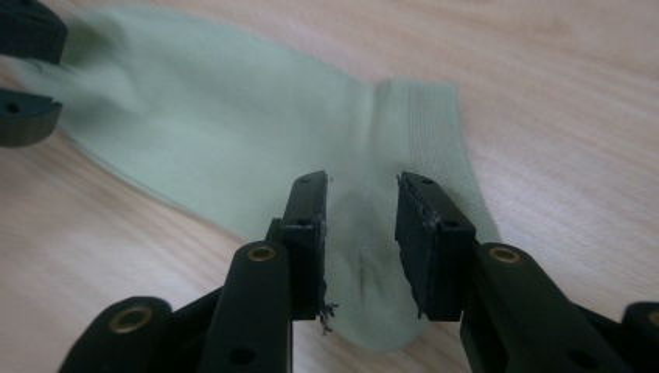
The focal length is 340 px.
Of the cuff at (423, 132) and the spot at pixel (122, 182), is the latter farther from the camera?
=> Yep.
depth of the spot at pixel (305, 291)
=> About 0.077 meters.
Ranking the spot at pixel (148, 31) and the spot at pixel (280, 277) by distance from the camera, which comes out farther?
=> The spot at pixel (148, 31).
